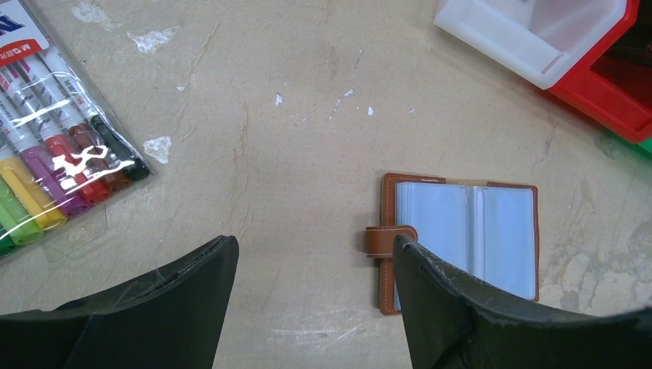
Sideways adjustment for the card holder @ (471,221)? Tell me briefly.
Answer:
Just about 4.7 in to the right.
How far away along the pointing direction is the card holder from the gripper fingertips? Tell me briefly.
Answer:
Roughly 3.0 in.
